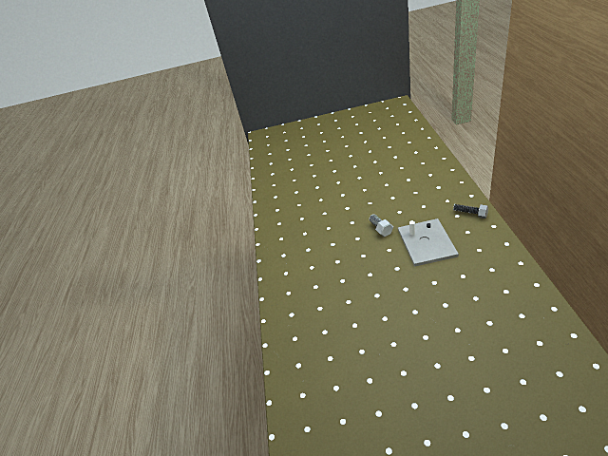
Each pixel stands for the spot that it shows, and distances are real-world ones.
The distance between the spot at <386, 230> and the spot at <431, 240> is 9.8 cm.
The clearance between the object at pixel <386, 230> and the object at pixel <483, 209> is 14.1 cm.
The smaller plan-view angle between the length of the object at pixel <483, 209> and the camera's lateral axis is 28 deg.
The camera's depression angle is 40 deg.
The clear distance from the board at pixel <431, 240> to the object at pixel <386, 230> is 1.2 cm.
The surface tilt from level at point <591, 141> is 90 deg.
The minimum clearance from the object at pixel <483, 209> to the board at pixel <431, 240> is 4.2 cm.
